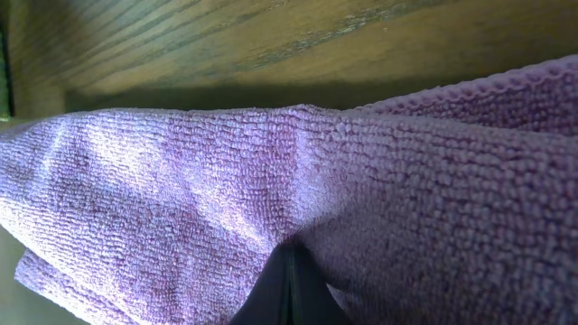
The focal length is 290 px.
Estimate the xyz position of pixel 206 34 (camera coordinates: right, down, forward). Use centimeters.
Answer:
(-3.0, -4.8, 11.1)

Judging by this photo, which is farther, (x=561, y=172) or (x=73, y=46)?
(x=73, y=46)

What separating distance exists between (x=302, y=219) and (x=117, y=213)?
0.097m

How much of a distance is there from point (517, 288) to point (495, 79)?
0.141ft

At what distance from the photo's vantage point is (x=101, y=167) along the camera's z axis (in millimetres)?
139

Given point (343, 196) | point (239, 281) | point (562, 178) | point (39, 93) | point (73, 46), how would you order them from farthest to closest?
1. point (39, 93)
2. point (73, 46)
3. point (239, 281)
4. point (343, 196)
5. point (562, 178)

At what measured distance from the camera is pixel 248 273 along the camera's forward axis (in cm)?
10.1

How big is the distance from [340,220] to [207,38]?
0.273ft

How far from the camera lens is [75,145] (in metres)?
0.147

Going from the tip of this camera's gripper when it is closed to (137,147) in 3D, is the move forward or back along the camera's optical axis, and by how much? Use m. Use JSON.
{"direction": "forward", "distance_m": 0.028}

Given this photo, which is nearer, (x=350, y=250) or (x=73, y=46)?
(x=350, y=250)

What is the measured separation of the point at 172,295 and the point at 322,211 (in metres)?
0.079

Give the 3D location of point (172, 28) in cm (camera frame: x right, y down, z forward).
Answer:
(-4.7, -5.5, 12.1)

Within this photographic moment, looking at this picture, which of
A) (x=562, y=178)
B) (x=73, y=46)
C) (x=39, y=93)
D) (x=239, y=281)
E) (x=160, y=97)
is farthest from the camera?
(x=39, y=93)

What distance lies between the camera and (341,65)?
8.2 centimetres

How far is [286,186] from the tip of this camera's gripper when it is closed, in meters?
0.028

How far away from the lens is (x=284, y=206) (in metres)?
0.088

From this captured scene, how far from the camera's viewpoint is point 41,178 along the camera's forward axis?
15.6cm

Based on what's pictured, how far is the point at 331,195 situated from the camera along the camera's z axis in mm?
78

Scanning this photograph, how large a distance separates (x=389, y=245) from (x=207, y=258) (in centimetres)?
6.9

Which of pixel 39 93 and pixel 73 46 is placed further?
pixel 39 93

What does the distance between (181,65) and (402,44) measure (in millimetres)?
87

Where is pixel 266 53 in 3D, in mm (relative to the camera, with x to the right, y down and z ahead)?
(-6, -35, 96)

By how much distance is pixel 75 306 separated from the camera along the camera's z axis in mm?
156

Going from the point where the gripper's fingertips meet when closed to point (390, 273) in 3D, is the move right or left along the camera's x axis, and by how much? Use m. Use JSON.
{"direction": "right", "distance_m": 0.026}

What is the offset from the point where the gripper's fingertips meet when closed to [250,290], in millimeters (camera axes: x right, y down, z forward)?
(-12, 9, 5)

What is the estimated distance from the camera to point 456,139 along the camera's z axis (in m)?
0.063
